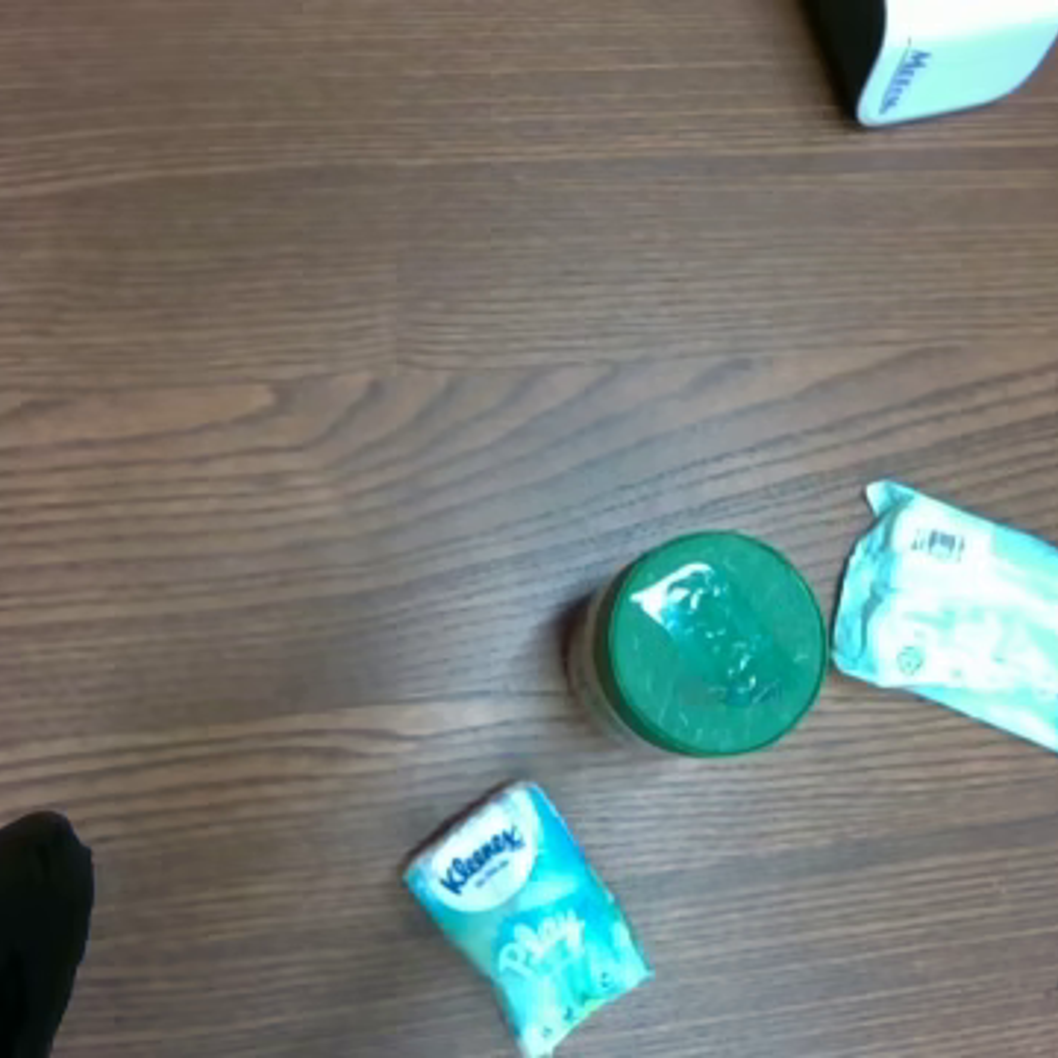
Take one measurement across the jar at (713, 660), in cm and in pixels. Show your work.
Actual span ~ 6.6 cm
Edge pixels: (623, 570), (787, 734)
Span in pixels = sqrt((787 - 623)**2 + (734 - 570)**2) = 232 px
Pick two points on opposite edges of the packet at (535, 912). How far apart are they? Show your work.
Actual span ~ 4.7 cm
Edge pixels: (469, 959), (595, 872)
Span in pixels = sqrt((595 - 469)**2 + (959 - 872)**2) = 153 px
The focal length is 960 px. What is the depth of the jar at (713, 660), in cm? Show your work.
Depth = focal length * actual span / span in pixels = 960 * 6.6 / 232 = 27.3 cm
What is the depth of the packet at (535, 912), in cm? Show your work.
Depth = focal length * actual span / span in pixels = 960 * 4.7 / 153 = 29.5 cm
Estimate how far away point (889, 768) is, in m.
0.362
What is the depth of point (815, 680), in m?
0.276
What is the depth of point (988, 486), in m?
0.391
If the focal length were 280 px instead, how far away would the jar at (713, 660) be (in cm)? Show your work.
Depth = focal length * actual span / span in pixels = 280 * 6.6 / 232 = 8.0 cm
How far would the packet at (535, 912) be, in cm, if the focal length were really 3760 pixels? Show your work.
Depth = focal length * actual span / span in pixels = 3760 * 4.7 / 153 = 115.5 cm
